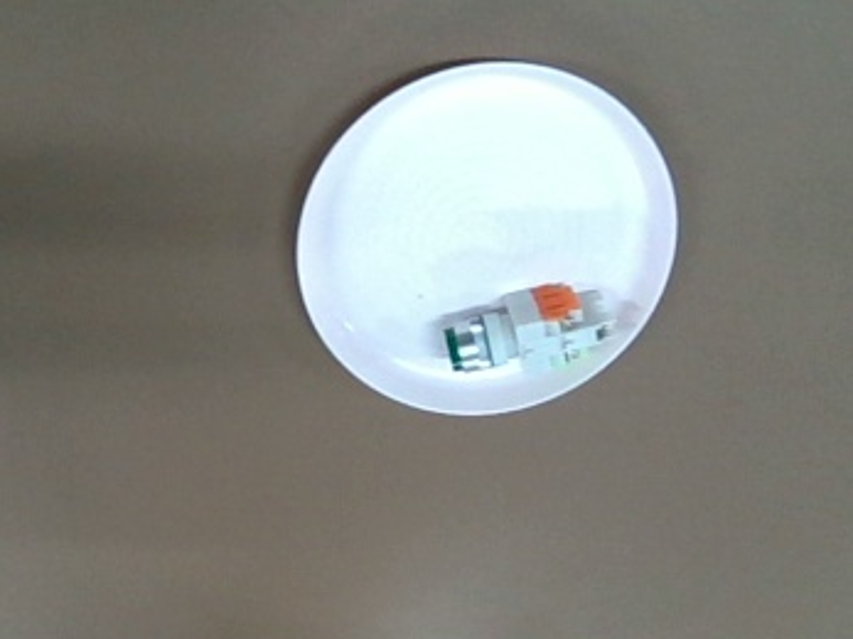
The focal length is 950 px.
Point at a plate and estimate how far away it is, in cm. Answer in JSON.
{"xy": [495, 180], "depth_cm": 46.4}
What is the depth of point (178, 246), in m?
0.485
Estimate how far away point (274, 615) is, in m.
0.615
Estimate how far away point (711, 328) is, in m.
0.509
